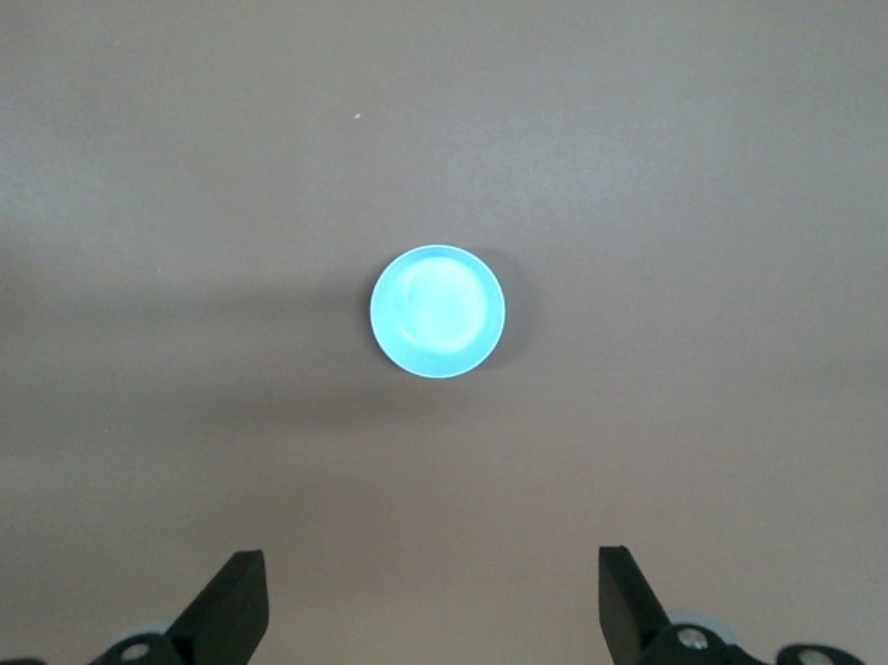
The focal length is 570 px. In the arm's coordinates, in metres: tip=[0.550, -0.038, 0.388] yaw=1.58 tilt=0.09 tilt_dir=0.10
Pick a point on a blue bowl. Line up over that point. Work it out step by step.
Blue bowl: pixel (439, 302)
Going straight down, the gripper lands at: (451, 330)
Error right in the picture ≈ -0.010 m
Error up in the picture ≈ 0.027 m
Picture right, in the arm's axes = (cos(yaw), sin(yaw)) = (cos(1.58), sin(1.58)) = (-0.009, 1.000)
Picture up, in the arm's axes = (-sin(yaw), cos(yaw)) = (-1.000, -0.009)
Move = error right × picture right + error up × picture up = -0.010 × (-0.009, 1.000) + 0.027 × (-1.000, -0.009) = (-0.027, -0.010) m
Target = tip + move = (0.550, -0.038) + (-0.027, -0.010) = (0.523, -0.048) m
Length of the move = √((-0.027)² + (-0.010)²) = 0.029 m
Lined up before moving (within 0.02 m)? 0.029 ≥ 0.02, so no
